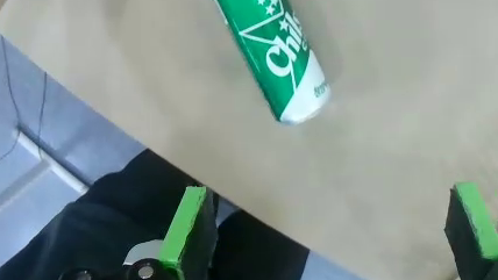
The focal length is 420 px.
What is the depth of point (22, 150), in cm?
172.8
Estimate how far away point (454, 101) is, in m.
0.343
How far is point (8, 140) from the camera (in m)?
1.732
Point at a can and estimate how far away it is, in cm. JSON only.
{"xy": [257, 12], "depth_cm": 30.2}
